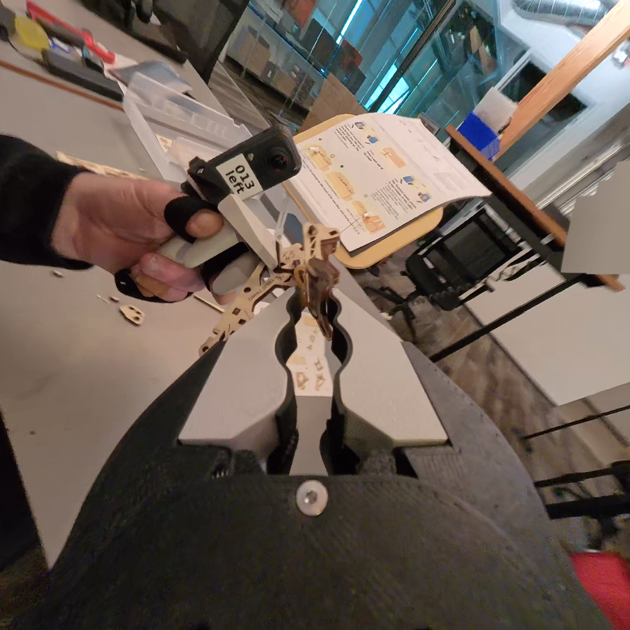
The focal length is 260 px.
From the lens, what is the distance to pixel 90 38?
2.247ft

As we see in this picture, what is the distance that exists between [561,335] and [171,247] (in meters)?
4.931

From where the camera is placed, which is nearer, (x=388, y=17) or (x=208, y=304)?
(x=208, y=304)

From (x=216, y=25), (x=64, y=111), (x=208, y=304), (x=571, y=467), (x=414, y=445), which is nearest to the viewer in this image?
(x=414, y=445)

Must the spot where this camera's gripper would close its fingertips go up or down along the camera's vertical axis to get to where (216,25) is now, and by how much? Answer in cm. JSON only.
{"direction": "up", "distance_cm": 140.7}

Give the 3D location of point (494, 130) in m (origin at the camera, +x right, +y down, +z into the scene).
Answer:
(0.961, -0.987, 1.411)

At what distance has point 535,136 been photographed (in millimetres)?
3294

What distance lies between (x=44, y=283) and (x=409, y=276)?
2029 millimetres

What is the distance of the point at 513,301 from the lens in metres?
3.841

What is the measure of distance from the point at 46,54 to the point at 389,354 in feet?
2.955

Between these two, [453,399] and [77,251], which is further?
[77,251]

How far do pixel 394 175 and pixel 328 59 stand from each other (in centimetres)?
599.6

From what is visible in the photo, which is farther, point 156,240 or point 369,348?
point 156,240

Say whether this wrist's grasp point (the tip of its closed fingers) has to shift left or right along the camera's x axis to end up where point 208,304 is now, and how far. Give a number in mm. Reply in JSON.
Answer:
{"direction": "left", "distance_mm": 179}

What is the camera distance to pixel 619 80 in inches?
103.07

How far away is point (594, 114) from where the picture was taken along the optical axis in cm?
276.0

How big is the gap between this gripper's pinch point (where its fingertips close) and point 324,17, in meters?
6.416

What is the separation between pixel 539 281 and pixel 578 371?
135.7 centimetres

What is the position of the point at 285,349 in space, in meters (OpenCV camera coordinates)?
(-0.011, 0.013, 0.098)

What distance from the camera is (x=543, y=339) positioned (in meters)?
3.776

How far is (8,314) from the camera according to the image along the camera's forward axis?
279 mm

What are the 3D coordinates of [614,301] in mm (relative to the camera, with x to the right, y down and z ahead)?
(3719, -169, 3279)

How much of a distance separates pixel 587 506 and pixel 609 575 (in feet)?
1.342

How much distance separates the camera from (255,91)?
169.88 inches

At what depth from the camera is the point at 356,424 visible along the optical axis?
0.069 meters

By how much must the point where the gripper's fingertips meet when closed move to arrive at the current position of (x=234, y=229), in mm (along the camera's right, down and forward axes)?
(-54, -42, 23)

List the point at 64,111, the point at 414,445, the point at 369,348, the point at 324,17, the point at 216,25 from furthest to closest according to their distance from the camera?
the point at 324,17
the point at 216,25
the point at 64,111
the point at 369,348
the point at 414,445
